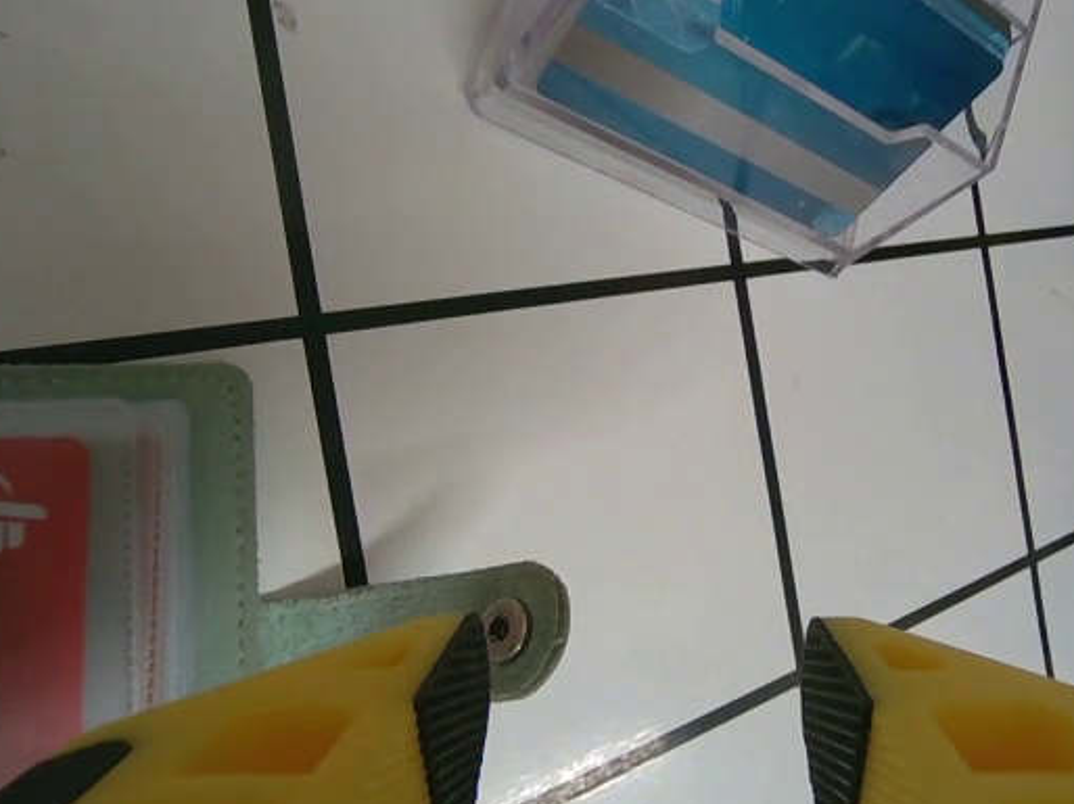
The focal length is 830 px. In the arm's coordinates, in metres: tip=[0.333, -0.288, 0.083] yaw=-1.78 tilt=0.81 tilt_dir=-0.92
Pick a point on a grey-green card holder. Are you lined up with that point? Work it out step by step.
Grey-green card holder: pixel (199, 475)
Spot straight below the gripper: (466, 591)
Error right in the image ≈ -0.039 m
Error up in the image ≈ 0.019 m
Image right, in the arm's axes = (cos(yaw), sin(yaw)) = (cos(-1.78), sin(-1.78)) = (-0.208, -0.978)
Image up, in the arm's axes = (-sin(yaw), cos(yaw)) = (0.978, -0.208)
Move = error right · image right + error up · image up = -0.039 · (-0.208, -0.978) + 0.019 · (0.978, -0.208) = (0.027, 0.034) m
New position = tip + move = (0.333, -0.288) + (0.027, 0.034) = (0.360, -0.254) m
Distance to move = √(0.027² + 0.034²) = 0.043 m
Lined up (within 0.02 m)? 0.043 ≥ 0.02, so no
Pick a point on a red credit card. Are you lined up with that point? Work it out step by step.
Red credit card: pixel (21, 579)
Spot straight below the gripper: (466, 591)
Error right in the image ≈ -0.061 m
Error up in the image ≈ 0.007 m
Image right, in the arm's axes = (cos(yaw), sin(yaw)) = (cos(-1.78), sin(-1.78)) = (-0.208, -0.978)
Image up, in the arm's axes = (-sin(yaw), cos(yaw)) = (0.978, -0.208)
Move = error right · image right + error up · image up = -0.061 · (-0.208, -0.978) + 0.007 · (0.978, -0.208) = (0.020, 0.058) m
New position = tip + move = (0.333, -0.288) + (0.020, 0.058) = (0.353, -0.230) m
Distance to move = √(0.020² + 0.058²) = 0.061 m
Lined up (within 0.02 m)? 0.061 ≥ 0.02, so no
